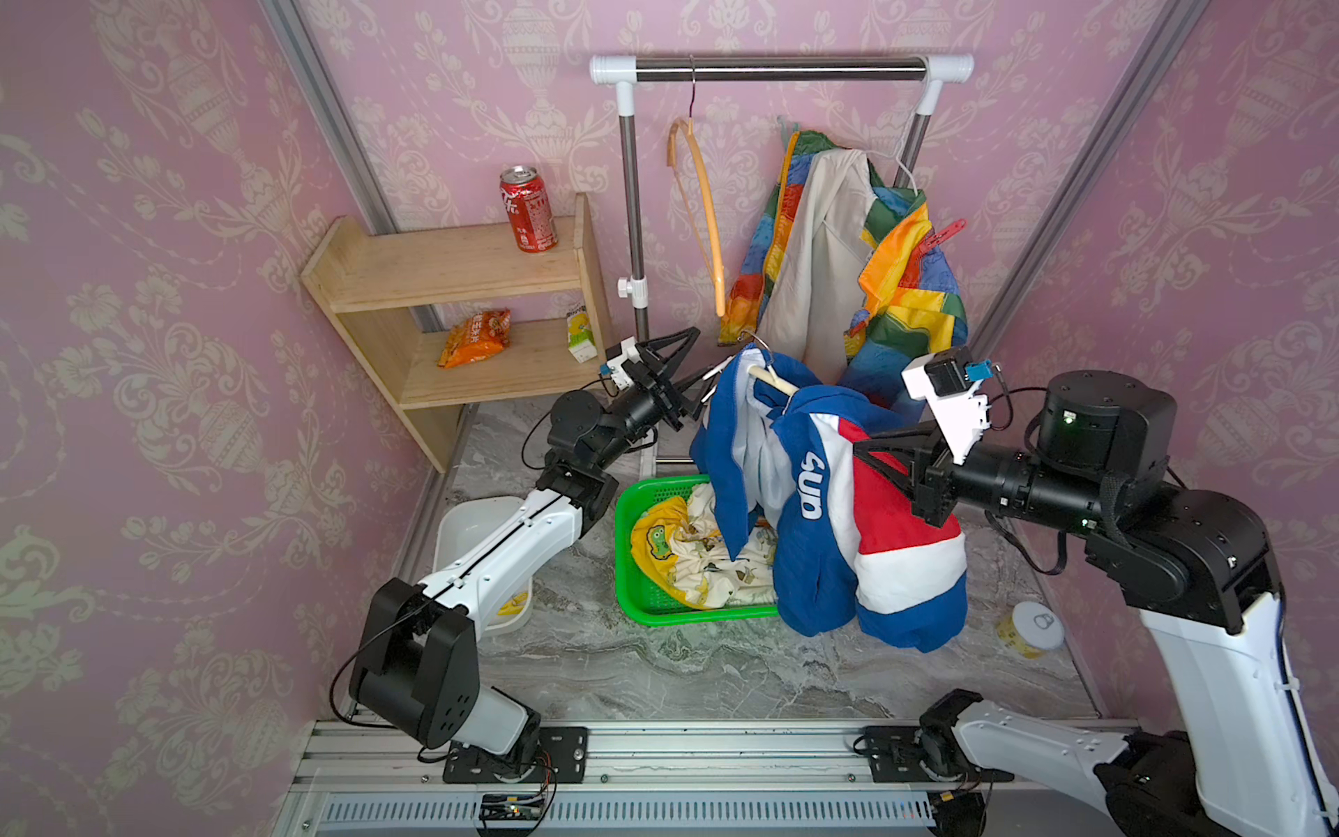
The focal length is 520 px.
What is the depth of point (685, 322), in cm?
112.2
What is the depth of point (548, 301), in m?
1.085
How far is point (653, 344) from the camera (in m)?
0.638
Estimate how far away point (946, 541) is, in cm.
52.3
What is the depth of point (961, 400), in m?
0.416
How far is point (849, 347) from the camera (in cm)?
84.5
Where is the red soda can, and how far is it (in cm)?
(531, 216), 76.8 cm
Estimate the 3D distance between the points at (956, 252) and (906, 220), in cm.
40.6
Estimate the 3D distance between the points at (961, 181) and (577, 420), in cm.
79.8
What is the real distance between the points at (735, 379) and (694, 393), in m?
0.583
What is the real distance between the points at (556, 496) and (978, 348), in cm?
101.0
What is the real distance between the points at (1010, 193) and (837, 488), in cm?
71.1
